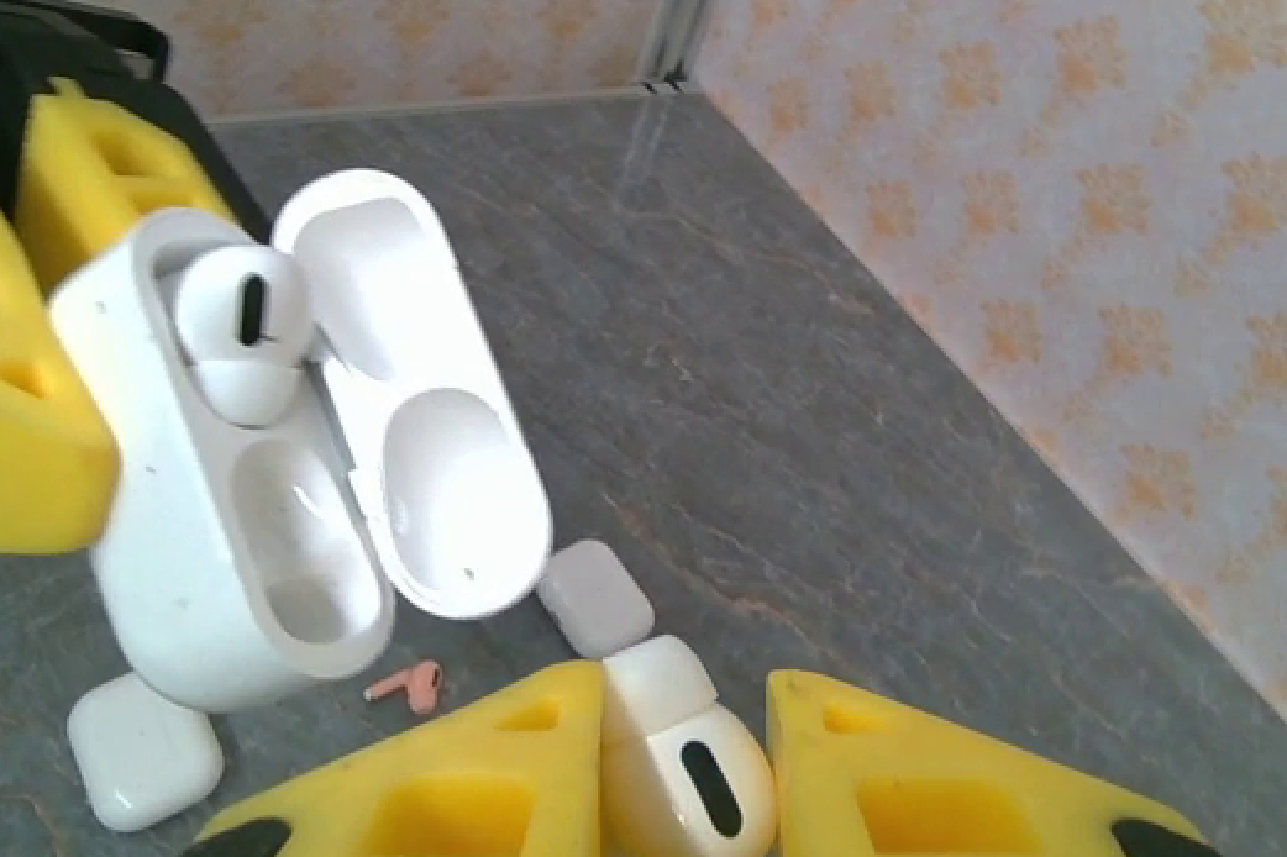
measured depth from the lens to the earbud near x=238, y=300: 111mm.
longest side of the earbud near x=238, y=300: 21mm.
